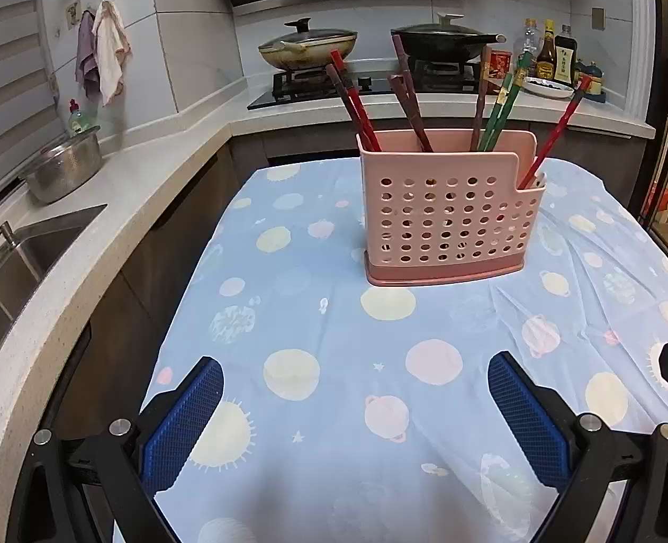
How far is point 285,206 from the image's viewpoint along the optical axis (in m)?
0.48

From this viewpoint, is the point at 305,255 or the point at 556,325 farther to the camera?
the point at 305,255

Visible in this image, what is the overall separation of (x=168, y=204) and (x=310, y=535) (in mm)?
531

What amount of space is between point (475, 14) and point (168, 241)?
1342 mm

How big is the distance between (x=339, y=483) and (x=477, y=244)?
0.25 meters

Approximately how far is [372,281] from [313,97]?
0.67 m

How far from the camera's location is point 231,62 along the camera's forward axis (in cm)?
102.6

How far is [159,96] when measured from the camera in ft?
2.28

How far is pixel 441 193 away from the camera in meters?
0.27

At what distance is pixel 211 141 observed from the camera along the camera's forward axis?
66.5 centimetres

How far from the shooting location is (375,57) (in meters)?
1.09

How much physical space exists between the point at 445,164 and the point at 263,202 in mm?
327

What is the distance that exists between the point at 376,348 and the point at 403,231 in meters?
0.11

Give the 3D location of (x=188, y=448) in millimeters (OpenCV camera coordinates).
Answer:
(-45, 54, 82)

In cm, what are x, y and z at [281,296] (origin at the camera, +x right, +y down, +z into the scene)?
(-5.6, 2.6, 34.2)

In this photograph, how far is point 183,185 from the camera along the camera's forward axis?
22.10 inches

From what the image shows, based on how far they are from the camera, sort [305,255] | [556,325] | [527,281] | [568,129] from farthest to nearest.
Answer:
[568,129] > [305,255] > [527,281] > [556,325]

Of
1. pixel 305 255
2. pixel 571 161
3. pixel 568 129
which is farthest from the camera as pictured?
pixel 571 161

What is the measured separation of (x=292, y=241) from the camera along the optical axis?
41.3 centimetres

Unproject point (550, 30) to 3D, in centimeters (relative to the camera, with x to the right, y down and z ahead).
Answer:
(78.6, -88.8, 74.7)

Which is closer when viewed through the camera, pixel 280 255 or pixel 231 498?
pixel 231 498

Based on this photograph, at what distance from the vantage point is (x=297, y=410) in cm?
24.7

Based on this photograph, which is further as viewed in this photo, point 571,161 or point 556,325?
point 571,161
